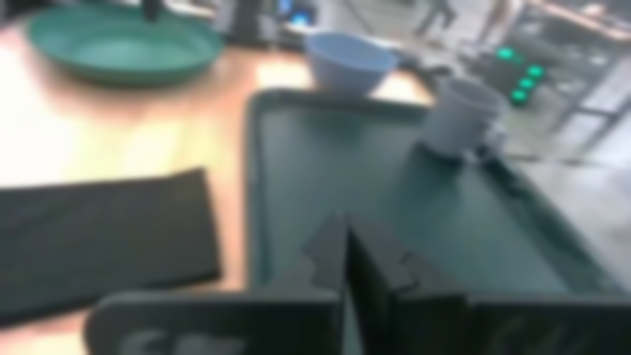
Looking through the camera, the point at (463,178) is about 0.424 m away.
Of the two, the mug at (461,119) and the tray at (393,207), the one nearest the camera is the tray.
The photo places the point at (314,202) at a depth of 0.326 m.
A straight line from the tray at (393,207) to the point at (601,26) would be 3.120 m long.
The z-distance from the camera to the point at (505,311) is 0.034 m.
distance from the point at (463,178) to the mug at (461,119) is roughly 0.079 m
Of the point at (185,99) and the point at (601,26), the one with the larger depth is the point at (601,26).
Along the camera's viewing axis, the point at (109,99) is 0.390 m out.
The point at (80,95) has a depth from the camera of 0.384 m.
